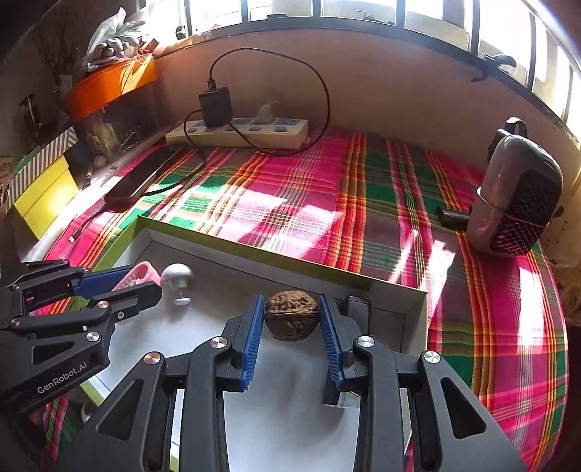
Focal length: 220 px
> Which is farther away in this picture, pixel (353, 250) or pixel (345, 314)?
pixel (353, 250)
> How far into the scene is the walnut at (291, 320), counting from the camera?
~112 mm
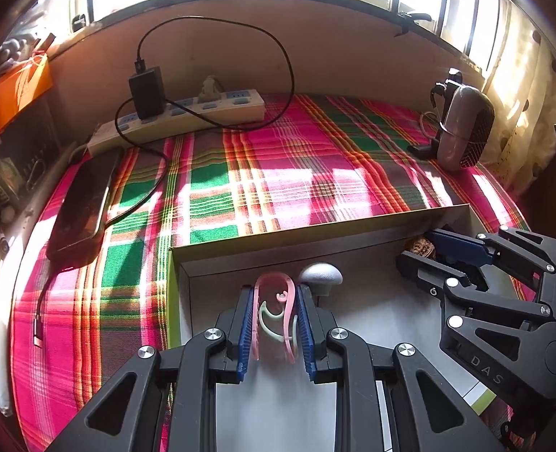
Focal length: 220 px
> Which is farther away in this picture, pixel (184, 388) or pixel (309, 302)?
pixel (309, 302)
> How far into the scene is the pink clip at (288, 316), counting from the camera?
~107 mm
